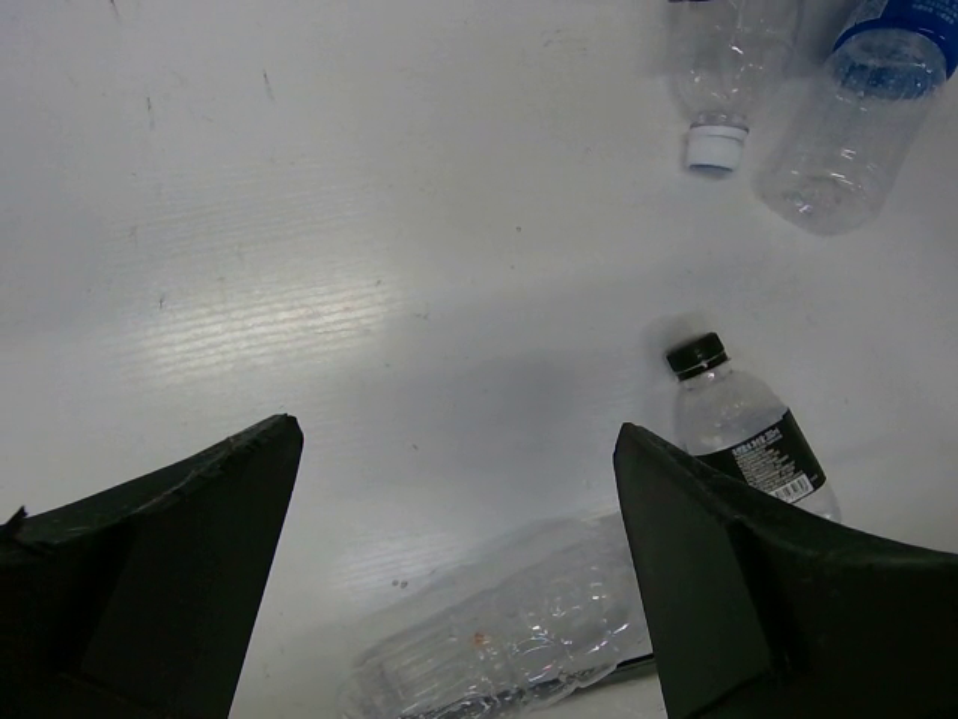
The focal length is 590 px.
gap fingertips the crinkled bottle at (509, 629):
25.7 centimeters
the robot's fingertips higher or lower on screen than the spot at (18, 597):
higher
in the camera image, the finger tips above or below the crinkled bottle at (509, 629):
above
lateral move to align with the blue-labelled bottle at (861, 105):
24.6 centimeters right
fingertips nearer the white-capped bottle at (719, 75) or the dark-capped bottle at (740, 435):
the dark-capped bottle
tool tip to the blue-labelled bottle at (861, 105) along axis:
28.1 centimeters
